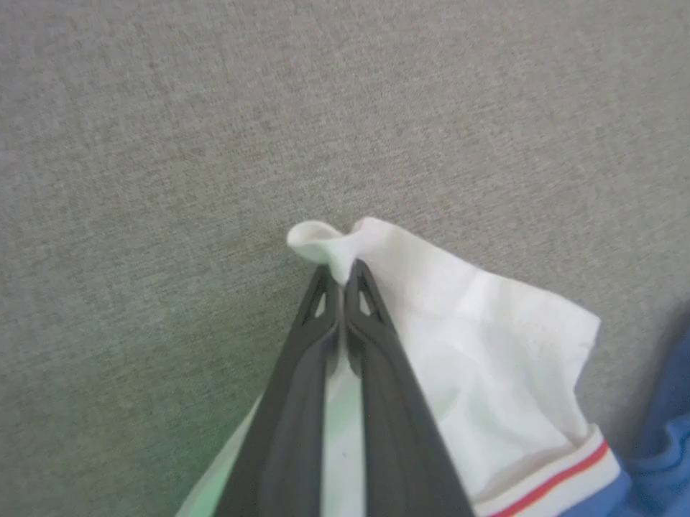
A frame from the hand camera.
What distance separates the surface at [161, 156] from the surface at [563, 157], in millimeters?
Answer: 135 mm
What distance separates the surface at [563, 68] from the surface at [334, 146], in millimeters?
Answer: 93 mm
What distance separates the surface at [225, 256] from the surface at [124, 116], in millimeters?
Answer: 49 mm
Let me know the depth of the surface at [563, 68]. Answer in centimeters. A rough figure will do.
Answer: 13 cm
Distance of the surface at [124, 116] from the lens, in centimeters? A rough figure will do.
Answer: 10 cm
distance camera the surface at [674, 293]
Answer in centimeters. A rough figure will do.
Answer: 14 cm
